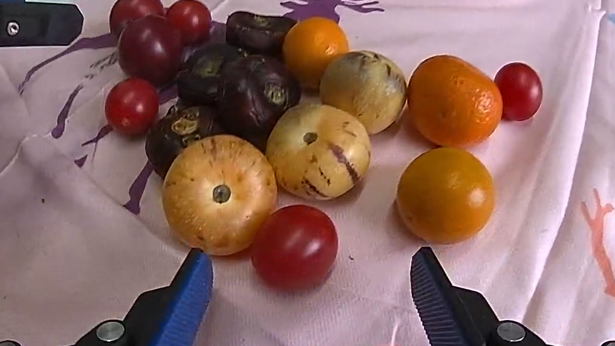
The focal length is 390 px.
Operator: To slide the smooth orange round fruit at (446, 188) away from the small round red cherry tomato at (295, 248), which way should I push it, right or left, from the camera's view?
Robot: Right.
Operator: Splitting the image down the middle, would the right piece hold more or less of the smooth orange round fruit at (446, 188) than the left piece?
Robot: More.
